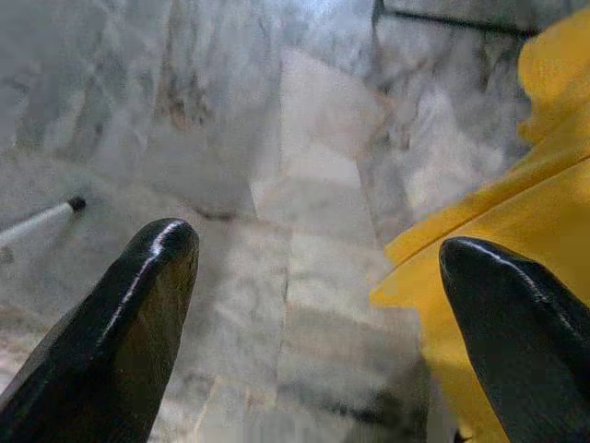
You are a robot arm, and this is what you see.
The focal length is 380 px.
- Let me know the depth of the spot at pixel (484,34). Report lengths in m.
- about 1.022 m
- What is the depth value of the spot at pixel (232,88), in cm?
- about 93.1 cm
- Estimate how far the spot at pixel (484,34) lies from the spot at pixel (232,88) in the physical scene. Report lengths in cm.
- about 70.1 cm
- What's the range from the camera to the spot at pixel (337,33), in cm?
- about 102.3 cm
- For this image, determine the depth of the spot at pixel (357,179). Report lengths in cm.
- about 83.9 cm
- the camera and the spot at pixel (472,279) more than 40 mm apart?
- yes
